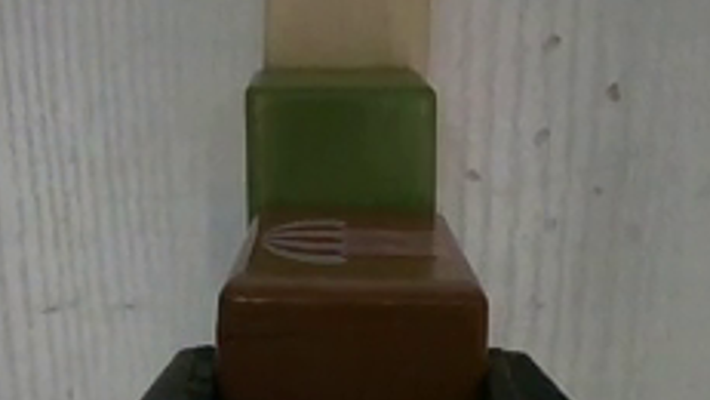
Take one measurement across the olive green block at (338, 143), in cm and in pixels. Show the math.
Physical size ≈ 2.9 cm
Edges: (247, 143), (434, 143)
Apparent size = 434 − 247 = 187 px
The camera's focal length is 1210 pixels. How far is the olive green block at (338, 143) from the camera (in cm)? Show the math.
Depth = focal length × physical size / apparent size = 1210 × 2.9 / 187 = 18.8 cm
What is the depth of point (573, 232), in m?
0.238
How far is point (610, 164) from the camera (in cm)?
23.6
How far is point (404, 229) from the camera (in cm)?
17.1
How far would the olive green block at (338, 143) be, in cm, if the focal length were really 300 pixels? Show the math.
Depth = focal length × physical size / apparent size = 300 × 2.9 / 187 = 4.7 cm
